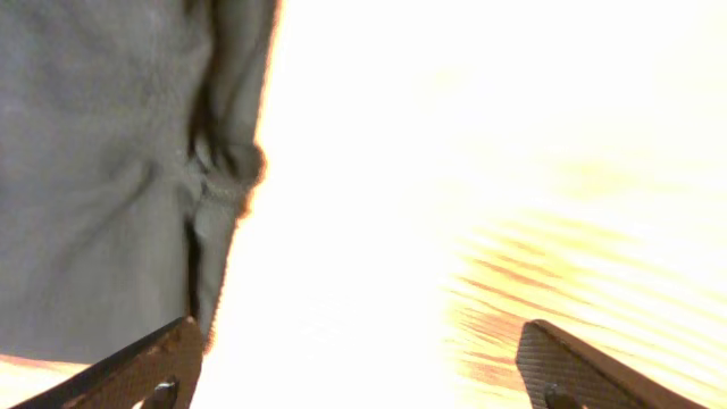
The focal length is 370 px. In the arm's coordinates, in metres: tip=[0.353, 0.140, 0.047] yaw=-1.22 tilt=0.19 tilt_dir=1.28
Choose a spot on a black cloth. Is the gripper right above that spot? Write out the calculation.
Black cloth: at (132, 74)
Spot straight below the gripper: (379, 256)
Error right in the image ~ -0.092 m
Error up in the image ~ 0.066 m
Image right, in the arm's axes = (cos(yaw), sin(yaw)) = (cos(-1.22), sin(-1.22)) = (0.344, -0.939)
Image up, in the arm's axes = (-sin(yaw), cos(yaw)) = (0.939, 0.344)
Move = error right * image right + error up * image up = -0.092 * (0.344, -0.939) + 0.066 * (0.939, 0.344) = (0.030, 0.109) m
Goal = tip + move = (0.353, 0.140) + (0.030, 0.109) = (0.383, 0.249) m
Length of the move = sqrt(0.030**2 + 0.109**2) = 0.113 m
Lined up (within 0.02 m)? 0.113 >= 0.02, so no
